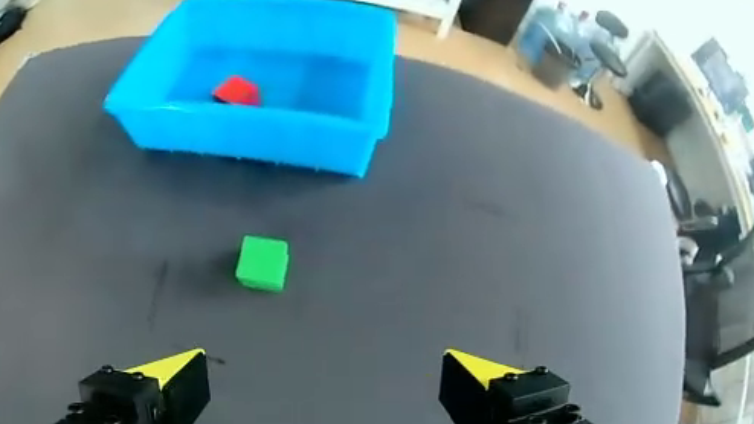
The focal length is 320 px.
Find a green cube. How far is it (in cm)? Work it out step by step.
Position in the image: (263, 266)
Edges: (240, 259), (286, 268)
Size in the image = √((286 - 240)² + (268 - 259)²) = 47 px
True size ≈ 3.2 cm
Depth = focal length · true size / size in the image = 320 · 3.2 / 47 = 21.8 cm
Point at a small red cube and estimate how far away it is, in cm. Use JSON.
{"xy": [235, 90], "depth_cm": 25.2}
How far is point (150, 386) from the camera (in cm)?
6.8
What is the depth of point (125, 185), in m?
0.250
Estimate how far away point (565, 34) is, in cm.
119.8
